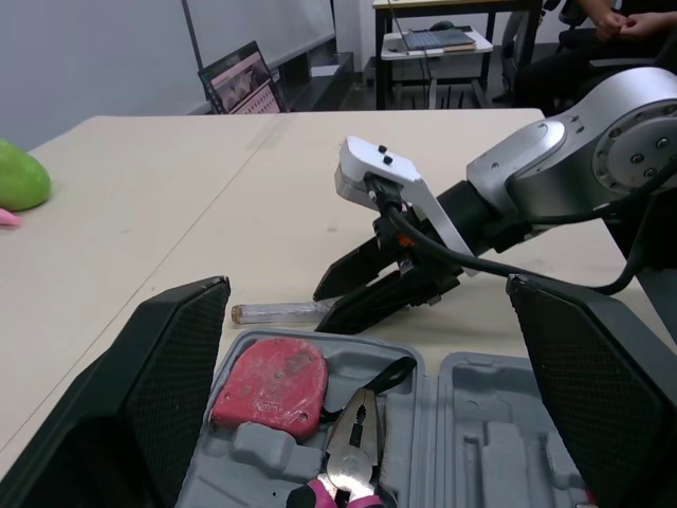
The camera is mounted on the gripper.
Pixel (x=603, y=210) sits 227 millimetres from the camera.
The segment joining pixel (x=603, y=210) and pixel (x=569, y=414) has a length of 190 millimetres.
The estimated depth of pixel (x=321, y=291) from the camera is 310 millimetres.
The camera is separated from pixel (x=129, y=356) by 62 millimetres.
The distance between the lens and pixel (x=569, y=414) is 77 millimetres.
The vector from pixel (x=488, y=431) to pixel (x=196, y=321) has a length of 198 millimetres.
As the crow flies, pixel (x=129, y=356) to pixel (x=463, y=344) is 257 millimetres.
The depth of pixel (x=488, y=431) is 223 millimetres.
